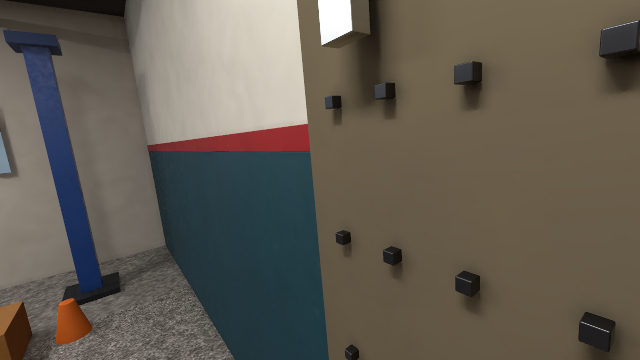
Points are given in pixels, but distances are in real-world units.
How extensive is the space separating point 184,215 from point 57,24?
3.051 meters

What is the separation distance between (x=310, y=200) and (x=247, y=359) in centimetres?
139.2

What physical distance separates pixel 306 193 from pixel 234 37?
2.326 ft

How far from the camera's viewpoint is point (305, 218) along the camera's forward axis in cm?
89.4

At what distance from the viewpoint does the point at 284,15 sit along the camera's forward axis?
31.95 inches

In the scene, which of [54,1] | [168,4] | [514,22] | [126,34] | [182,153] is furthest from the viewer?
[126,34]

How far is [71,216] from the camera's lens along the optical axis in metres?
2.863

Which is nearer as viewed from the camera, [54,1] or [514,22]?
[514,22]

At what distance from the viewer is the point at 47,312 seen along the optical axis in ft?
9.075

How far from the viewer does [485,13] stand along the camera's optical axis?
14.02 inches

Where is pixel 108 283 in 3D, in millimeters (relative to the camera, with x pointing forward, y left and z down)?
(3130, 2337, 1144)

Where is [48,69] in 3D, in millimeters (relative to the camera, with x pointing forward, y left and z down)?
(2677, 2565, -1044)

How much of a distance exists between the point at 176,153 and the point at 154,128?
3.750 ft

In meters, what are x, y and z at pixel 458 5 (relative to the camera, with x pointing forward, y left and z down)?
(0.380, -0.186, -0.234)

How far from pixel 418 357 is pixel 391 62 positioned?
54.5 centimetres

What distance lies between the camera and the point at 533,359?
378mm

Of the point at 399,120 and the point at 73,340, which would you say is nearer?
the point at 399,120

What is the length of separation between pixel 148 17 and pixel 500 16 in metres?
2.956

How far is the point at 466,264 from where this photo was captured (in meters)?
0.432

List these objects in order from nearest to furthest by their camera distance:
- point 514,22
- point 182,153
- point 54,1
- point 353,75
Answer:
point 514,22
point 353,75
point 182,153
point 54,1

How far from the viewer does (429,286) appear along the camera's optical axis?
493mm

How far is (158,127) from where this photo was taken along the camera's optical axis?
9.885 feet

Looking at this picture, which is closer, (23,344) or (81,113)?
(23,344)
